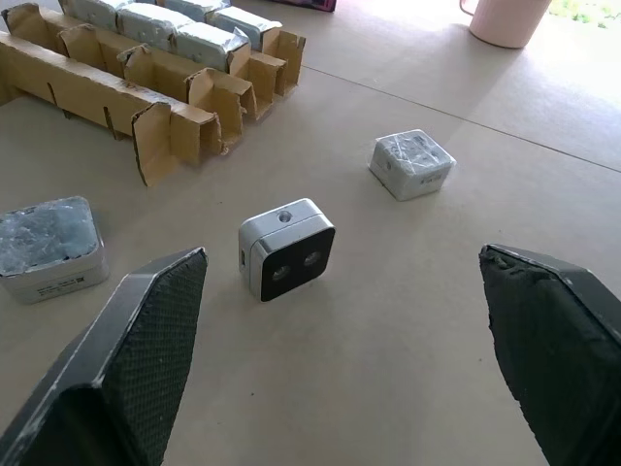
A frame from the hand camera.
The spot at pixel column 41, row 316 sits 0.171 m from the camera.
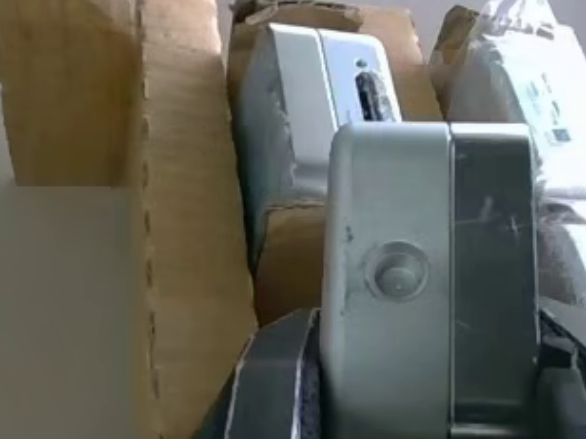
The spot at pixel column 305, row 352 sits 0.081 m from the camera.
